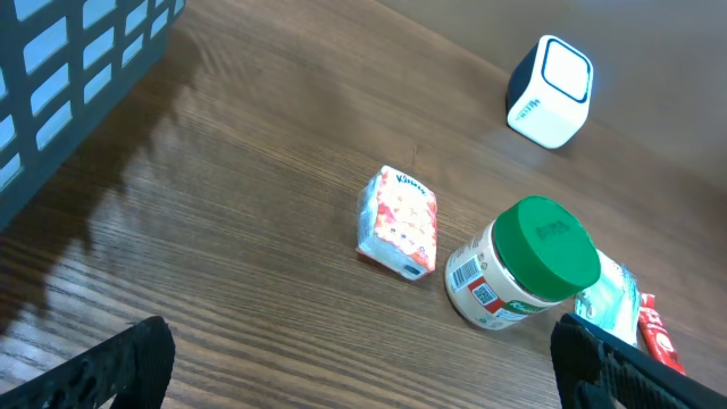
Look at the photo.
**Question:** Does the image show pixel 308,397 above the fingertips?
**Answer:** No.

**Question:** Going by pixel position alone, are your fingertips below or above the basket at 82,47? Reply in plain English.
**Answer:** In the camera image, the fingertips are below the basket at 82,47.

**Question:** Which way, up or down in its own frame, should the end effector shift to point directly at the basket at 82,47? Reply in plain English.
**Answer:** For pointing at the basket at 82,47, the required vertical shift in gripper coordinates is up.

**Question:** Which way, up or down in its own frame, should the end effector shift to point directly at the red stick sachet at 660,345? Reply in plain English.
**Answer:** In gripper coordinates, pointing straight at the red stick sachet at 660,345 requires the gripper to move down.

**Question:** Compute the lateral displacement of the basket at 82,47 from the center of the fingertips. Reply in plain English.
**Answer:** Compared with the fingertips, the basket at 82,47 sits off to the side by 12 centimeters to the left.

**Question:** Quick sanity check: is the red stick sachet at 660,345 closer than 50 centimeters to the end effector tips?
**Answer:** Yes

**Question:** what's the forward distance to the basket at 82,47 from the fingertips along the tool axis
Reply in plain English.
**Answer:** The approach-axis offset between the TCP and the basket at 82,47 is 11 centimeters.

